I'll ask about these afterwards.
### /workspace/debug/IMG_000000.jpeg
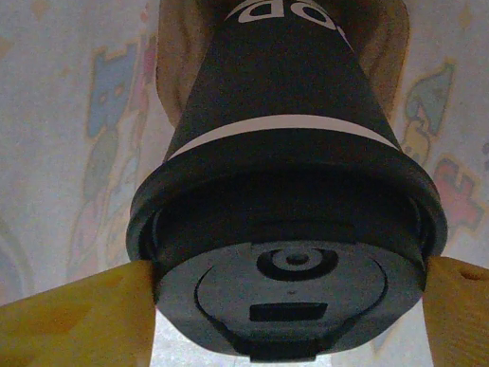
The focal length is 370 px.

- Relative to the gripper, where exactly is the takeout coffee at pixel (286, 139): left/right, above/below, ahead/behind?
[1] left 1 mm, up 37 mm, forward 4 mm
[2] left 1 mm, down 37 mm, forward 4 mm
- [1] left 1 mm, up 37 mm, forward 4 mm
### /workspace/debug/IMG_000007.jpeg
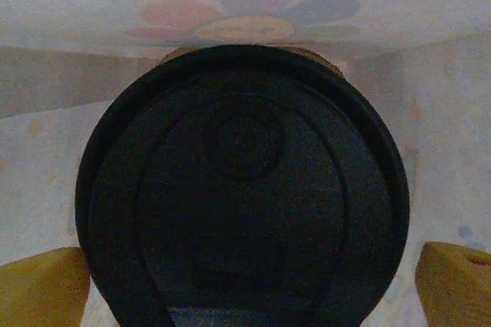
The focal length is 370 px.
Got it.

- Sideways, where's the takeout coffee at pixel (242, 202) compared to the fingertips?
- left 2 mm
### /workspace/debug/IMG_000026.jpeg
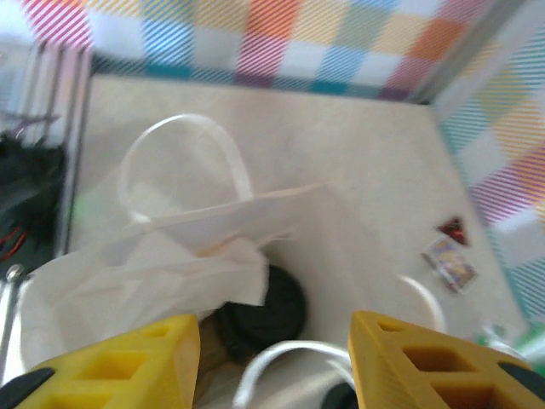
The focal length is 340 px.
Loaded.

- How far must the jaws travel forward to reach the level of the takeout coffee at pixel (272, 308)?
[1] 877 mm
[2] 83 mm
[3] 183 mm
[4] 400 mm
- [3] 183 mm
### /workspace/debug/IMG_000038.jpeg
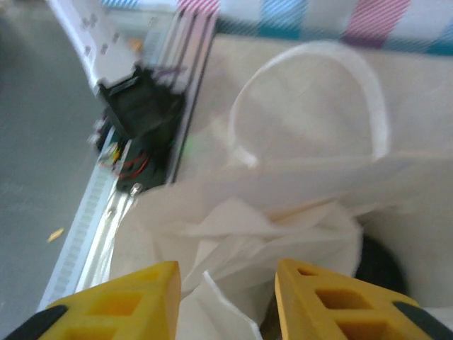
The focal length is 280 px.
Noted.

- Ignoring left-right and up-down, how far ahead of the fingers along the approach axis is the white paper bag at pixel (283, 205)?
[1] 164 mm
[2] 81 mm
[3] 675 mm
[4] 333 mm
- [2] 81 mm
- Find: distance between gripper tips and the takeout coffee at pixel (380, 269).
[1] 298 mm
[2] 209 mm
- [2] 209 mm
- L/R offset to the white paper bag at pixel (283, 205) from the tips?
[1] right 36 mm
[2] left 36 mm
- [1] right 36 mm
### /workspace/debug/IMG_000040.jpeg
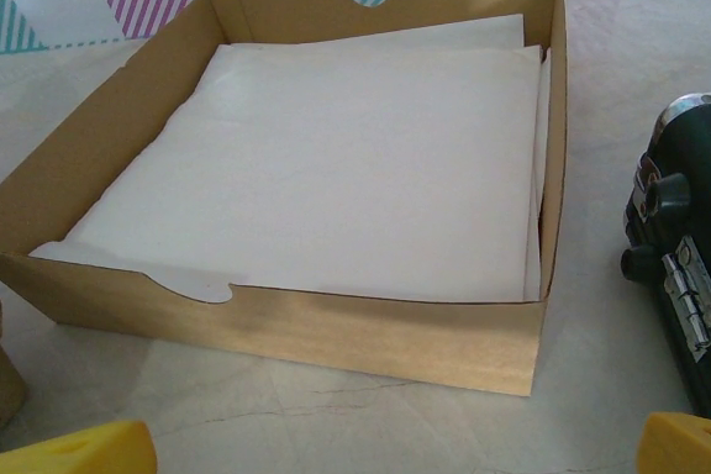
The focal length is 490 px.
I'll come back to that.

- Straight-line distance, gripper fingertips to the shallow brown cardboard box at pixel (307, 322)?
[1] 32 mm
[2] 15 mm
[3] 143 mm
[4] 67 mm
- [4] 67 mm
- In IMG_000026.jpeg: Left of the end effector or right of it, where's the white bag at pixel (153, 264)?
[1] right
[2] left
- [2] left
